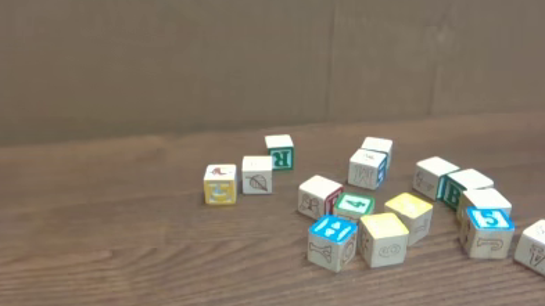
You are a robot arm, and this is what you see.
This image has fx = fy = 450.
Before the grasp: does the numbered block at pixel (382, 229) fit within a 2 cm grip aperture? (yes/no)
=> no
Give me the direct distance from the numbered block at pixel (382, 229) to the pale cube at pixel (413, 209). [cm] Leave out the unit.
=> 4.4
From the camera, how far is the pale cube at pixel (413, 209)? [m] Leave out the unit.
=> 0.383
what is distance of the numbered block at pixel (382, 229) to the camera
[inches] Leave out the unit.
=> 14.1
